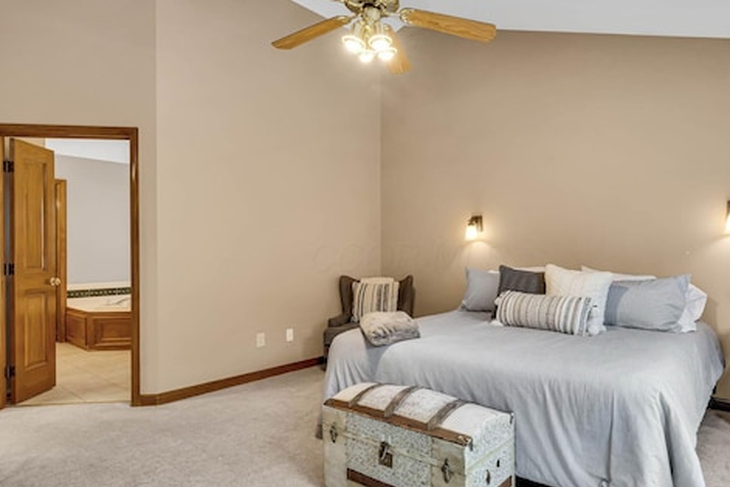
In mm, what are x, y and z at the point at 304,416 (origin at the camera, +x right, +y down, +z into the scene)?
(-407, 1188, 3576)

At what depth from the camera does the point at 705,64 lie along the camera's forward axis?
11.5ft

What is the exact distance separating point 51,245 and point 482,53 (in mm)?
3999

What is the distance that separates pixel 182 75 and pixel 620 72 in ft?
11.0

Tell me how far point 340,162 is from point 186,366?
92.7 inches

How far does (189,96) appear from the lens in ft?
13.4

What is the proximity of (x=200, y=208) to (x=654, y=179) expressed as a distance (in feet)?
11.4

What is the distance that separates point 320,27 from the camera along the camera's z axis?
111 inches

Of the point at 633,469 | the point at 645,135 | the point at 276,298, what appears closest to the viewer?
the point at 633,469

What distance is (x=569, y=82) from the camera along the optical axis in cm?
413

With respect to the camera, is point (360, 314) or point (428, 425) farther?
point (360, 314)

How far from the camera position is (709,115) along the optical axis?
11.5 feet

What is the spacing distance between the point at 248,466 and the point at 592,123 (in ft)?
11.4

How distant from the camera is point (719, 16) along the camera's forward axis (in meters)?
3.04

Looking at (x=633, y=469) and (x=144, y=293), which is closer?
(x=633, y=469)

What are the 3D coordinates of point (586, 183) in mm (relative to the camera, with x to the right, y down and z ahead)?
(1791, -482, 4053)

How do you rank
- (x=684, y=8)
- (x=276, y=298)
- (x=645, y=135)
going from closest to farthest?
(x=684, y=8)
(x=645, y=135)
(x=276, y=298)

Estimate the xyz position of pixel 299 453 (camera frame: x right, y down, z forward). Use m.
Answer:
(-0.36, 1.19, 2.94)

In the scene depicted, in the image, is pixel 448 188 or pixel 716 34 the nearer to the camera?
pixel 716 34

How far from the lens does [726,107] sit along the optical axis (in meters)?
3.44

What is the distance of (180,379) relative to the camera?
159 inches

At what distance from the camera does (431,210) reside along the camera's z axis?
5073 mm

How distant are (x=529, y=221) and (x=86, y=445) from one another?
3559mm
